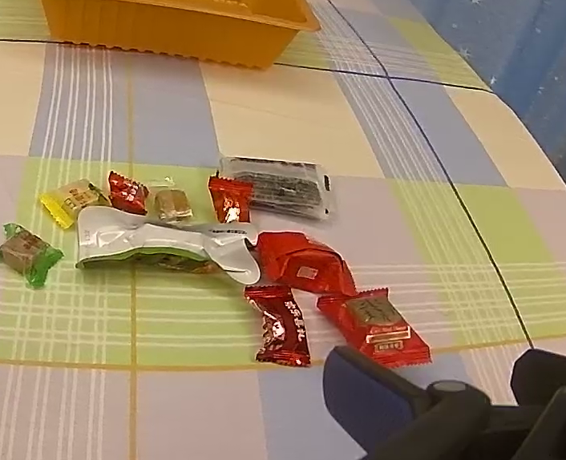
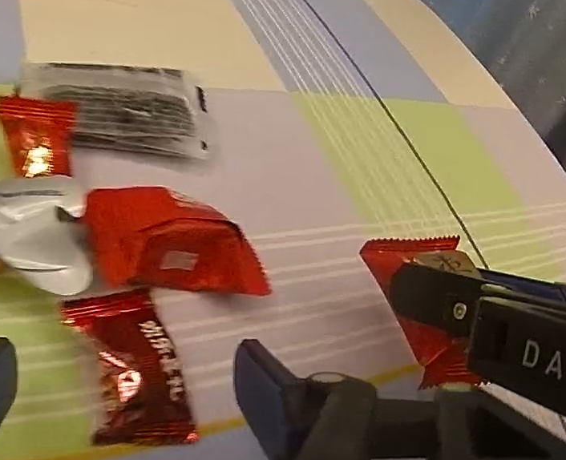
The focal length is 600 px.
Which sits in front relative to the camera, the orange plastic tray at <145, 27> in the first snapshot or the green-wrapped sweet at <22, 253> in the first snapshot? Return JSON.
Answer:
{"value": "green-wrapped sweet"}
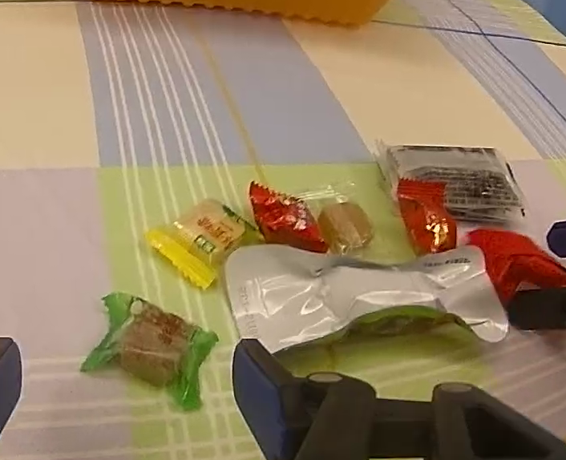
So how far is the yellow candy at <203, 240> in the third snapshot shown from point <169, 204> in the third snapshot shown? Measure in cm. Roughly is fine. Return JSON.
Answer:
{"value_cm": 3}
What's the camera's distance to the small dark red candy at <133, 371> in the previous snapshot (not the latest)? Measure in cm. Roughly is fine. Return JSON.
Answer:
{"value_cm": 17}
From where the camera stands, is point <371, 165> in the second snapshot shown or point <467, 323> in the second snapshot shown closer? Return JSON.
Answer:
{"value": "point <467, 323> in the second snapshot shown"}
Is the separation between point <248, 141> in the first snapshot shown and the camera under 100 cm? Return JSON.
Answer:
{"value": true}
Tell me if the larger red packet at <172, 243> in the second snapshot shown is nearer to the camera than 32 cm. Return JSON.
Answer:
{"value": true}
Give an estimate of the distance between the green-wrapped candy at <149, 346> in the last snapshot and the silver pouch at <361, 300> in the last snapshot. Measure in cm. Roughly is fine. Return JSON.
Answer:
{"value_cm": 8}
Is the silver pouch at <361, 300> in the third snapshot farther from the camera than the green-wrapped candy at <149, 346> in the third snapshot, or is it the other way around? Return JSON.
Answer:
{"value": "silver pouch"}
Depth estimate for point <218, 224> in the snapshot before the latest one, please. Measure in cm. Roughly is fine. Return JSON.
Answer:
{"value_cm": 21}
